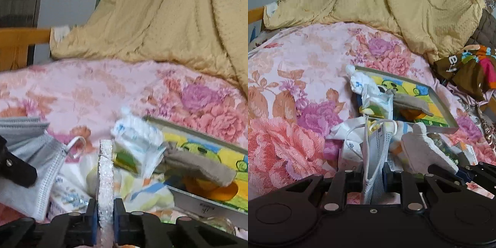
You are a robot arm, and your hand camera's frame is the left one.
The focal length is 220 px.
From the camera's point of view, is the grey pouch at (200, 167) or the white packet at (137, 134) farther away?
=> the white packet
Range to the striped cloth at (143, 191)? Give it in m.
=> 0.26 meters
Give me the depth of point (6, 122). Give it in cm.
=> 18 centimeters
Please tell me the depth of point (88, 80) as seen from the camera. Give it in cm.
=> 56 centimeters
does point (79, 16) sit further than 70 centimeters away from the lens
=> yes
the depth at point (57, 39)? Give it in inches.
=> 29 inches
